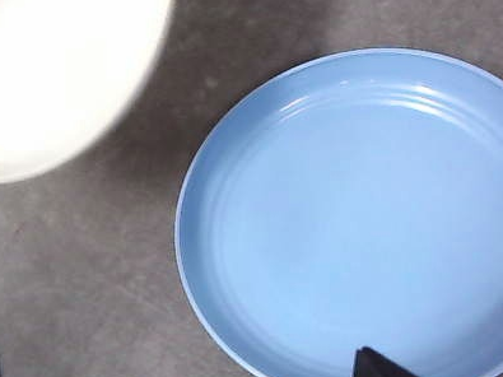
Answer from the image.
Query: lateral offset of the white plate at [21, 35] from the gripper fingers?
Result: left: 8.6cm
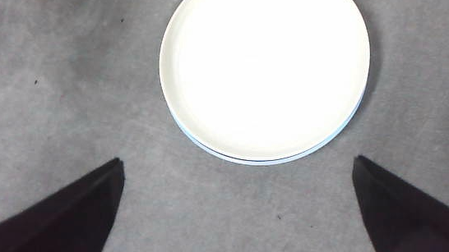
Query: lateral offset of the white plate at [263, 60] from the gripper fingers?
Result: right: 2.6cm
